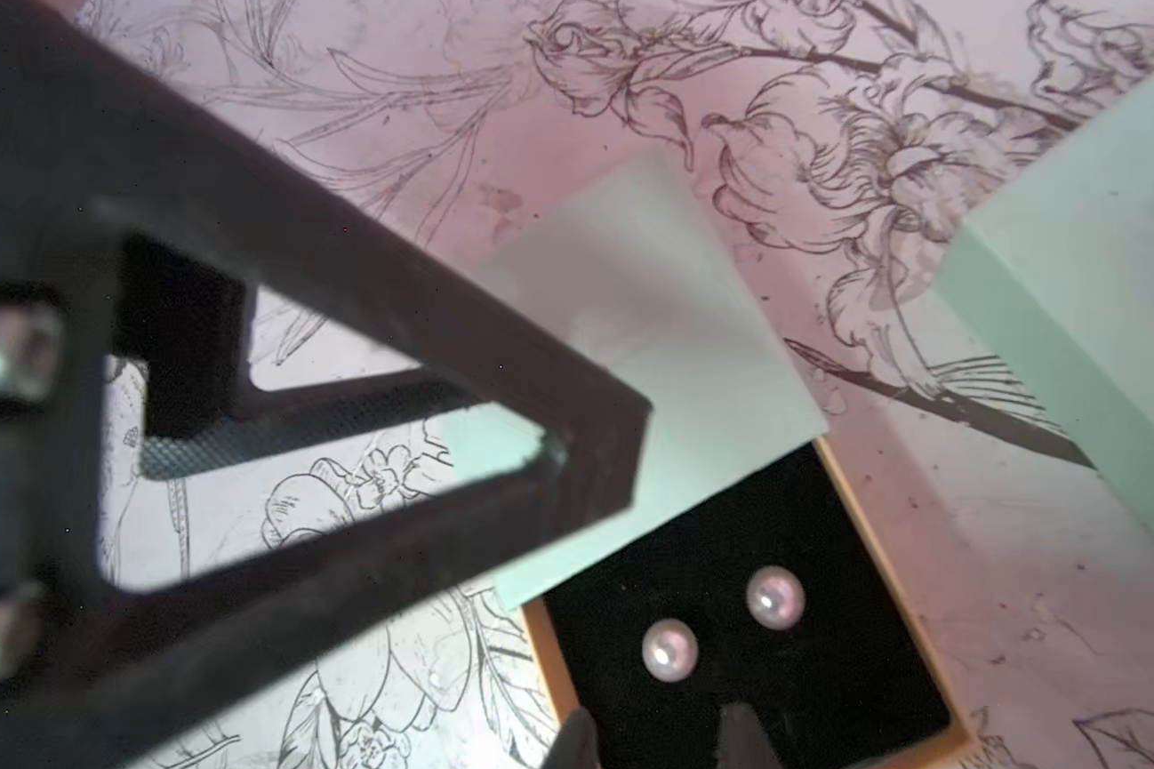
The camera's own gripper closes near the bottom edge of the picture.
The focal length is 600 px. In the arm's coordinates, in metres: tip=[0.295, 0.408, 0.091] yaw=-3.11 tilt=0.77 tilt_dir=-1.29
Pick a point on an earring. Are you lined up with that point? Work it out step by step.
Earring: at (773, 586)
Spot straight below the gripper: (713, 688)
Error right in the picture: about 0.017 m
Error up in the picture: about 0.023 m
Picture right, in the arm's axes = (cos(yaw), sin(yaw)) = (cos(-3.11), sin(-3.11)) = (-1.000, -0.032)
Picture up, in the arm's axes = (-sin(yaw), cos(yaw)) = (0.032, -1.000)
Move = error right * picture right + error up * picture up = 0.017 * (-1.000, -0.032) + 0.023 * (0.032, -1.000) = (-0.016, -0.024) m
Goal = tip + move = (0.295, 0.408) + (-0.016, -0.024) = (0.279, 0.384) m
Length of the move = sqrt((-0.016)^2 + (-0.024)^2) = 0.029 m
Lined up (within 0.02 m)? 0.029 >= 0.02, so no
